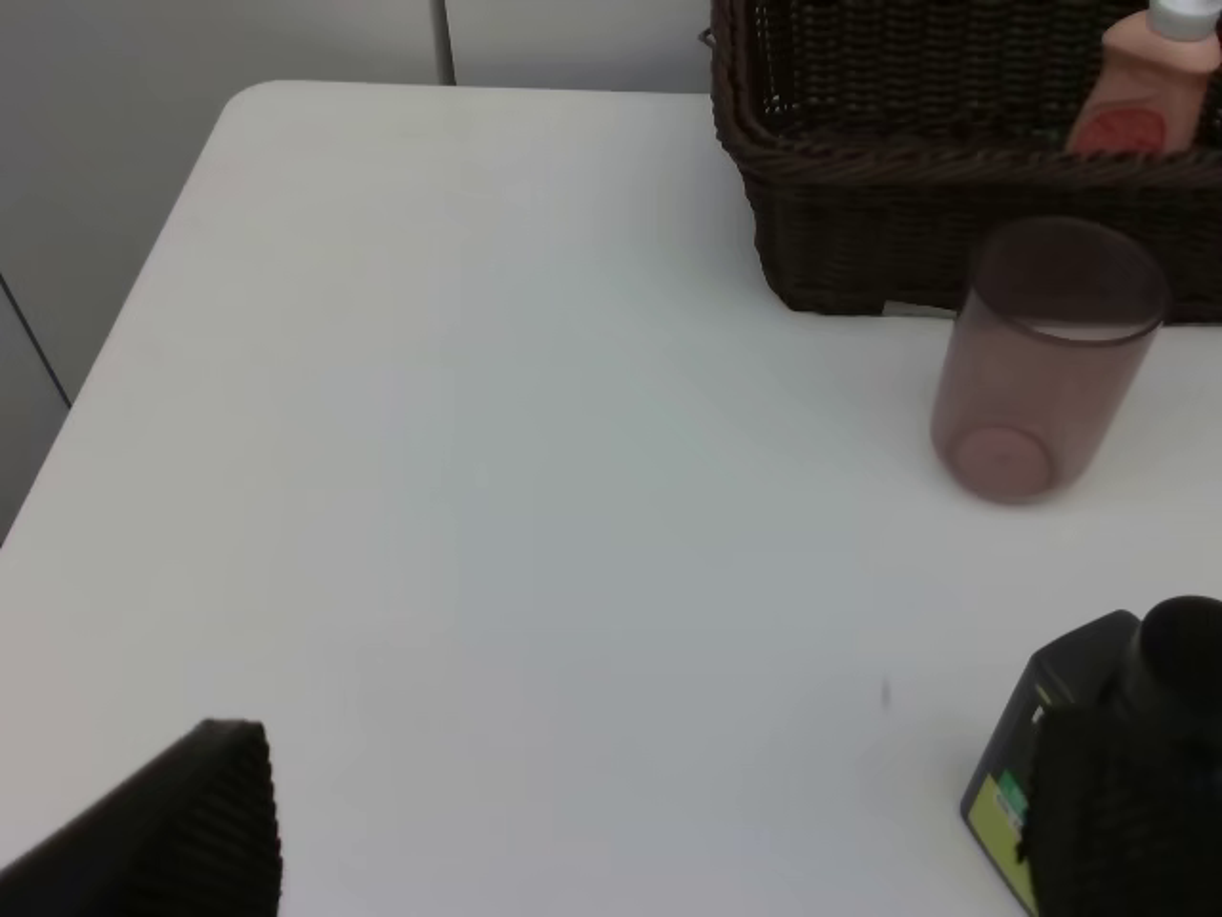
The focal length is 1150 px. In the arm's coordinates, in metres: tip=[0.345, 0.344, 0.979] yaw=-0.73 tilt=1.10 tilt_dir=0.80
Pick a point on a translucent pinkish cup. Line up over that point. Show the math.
Translucent pinkish cup: pixel (1066, 304)
Where the gripper would land: below the image
Offset right in the image ≈ 0.163 m
Offset up in the image ≈ 0.244 m
Image right, in the arm's axes = (cos(yaw), sin(yaw)) = (cos(-0.73), sin(-0.73)) = (0.745, -0.667)
Image up, in the arm's axes = (-sin(yaw), cos(yaw)) = (0.667, 0.745)
Move = offset right × image right + offset up × image up = 0.163 × (0.745, -0.667) + 0.244 × (0.667, 0.745) = (0.284, 0.073) m
Target = tip + move = (0.345, 0.344) + (0.284, 0.073) = (0.629, 0.417) m
Length of the move = √(0.284² + 0.073²) = 0.293 m
Lined up already (within 0.02 m)? 0.293 ≥ 0.02, so no
